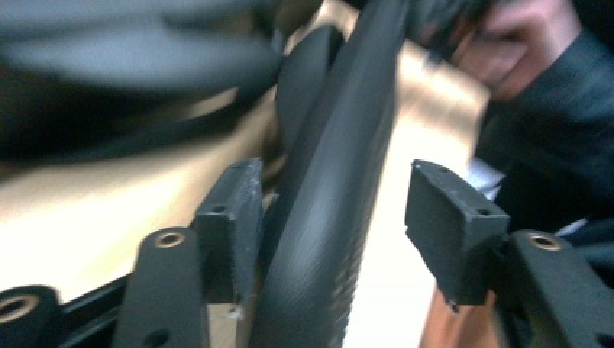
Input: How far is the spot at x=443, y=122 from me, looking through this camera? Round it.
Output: 36 cm.
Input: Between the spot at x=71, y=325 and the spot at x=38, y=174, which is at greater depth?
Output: The spot at x=38, y=174.
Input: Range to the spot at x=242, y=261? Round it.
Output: 8 cm.
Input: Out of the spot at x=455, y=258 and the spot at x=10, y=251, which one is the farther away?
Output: The spot at x=10, y=251.
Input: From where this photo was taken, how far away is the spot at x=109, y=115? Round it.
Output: 18 cm.
